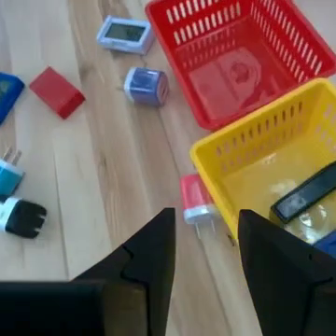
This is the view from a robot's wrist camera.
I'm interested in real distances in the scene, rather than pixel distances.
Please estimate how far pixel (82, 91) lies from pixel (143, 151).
approx 11.5 centimetres

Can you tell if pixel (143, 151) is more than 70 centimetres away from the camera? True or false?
false

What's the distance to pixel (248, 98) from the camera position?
That's 29.0 centimetres.

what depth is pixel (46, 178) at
It's about 31.8 centimetres away.

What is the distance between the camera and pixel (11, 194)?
32.1 centimetres.

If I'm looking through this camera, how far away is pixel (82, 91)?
35.0 centimetres from the camera.

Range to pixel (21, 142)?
Maybe 34.5 centimetres.

